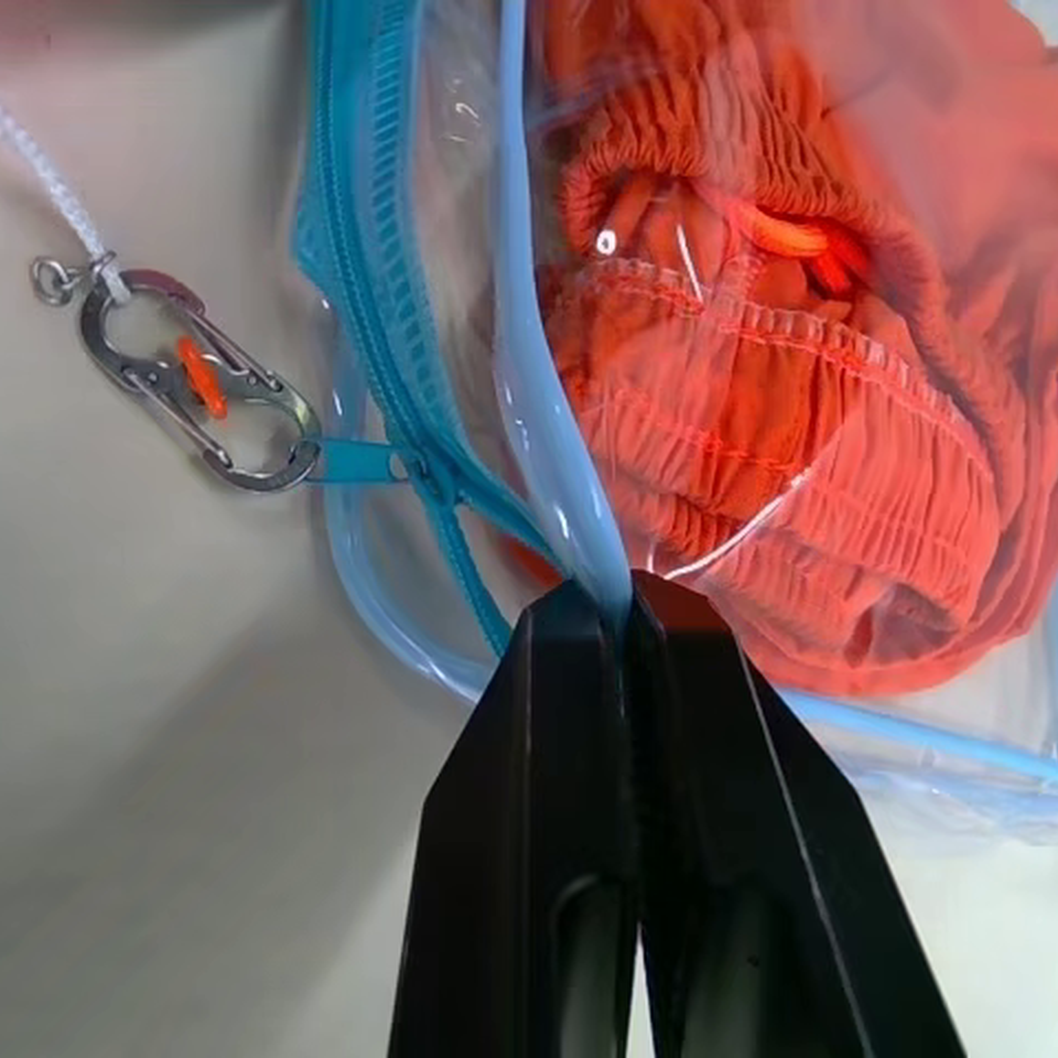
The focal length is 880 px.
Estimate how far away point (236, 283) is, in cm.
11.0
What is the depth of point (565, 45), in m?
0.119
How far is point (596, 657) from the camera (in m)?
0.073
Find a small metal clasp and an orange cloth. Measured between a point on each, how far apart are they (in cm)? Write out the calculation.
Small metal clasp: at (219, 373), depth: about 10.6 cm
Orange cloth: at (865, 353), depth: about 12.7 cm
Difference in the image plane: about 8.7 cm
Depth difference = 12.7 - 10.6 = 2.1 cm
Distance = sqrt(difference in the image plane^2 + depth difference^2) = sqrt(8.7^2 + 2.1^2) = 8.9 cm
